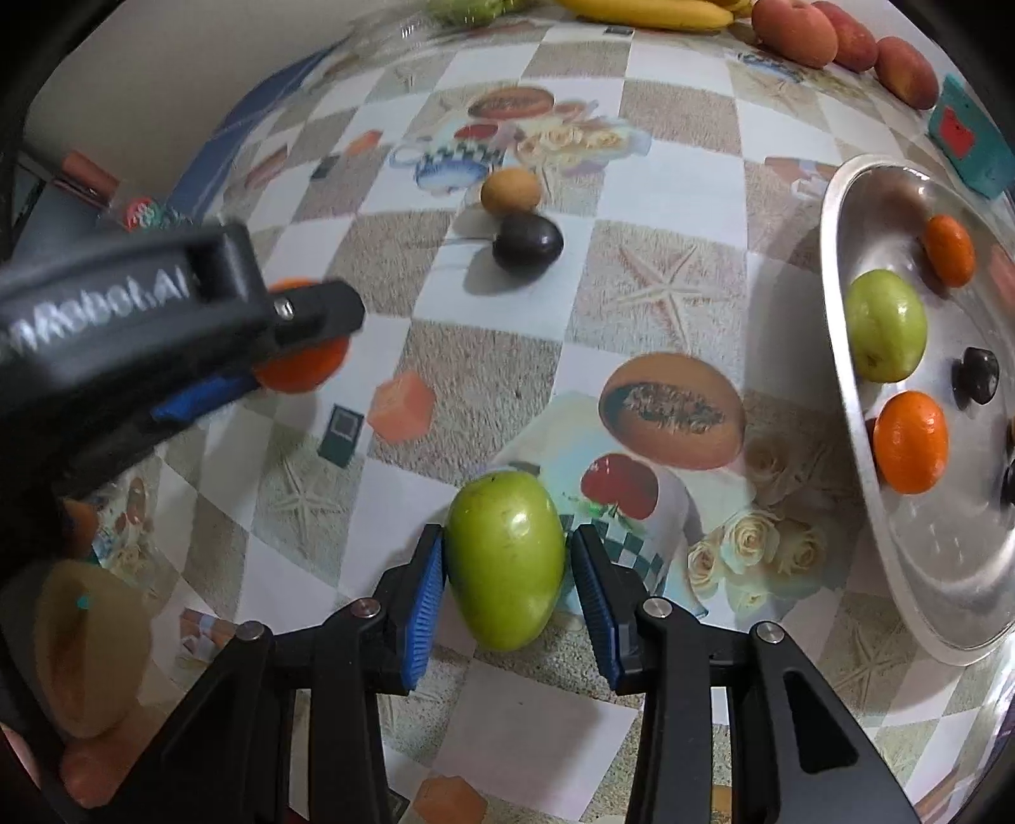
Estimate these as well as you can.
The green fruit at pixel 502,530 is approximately 0.035 m in width.
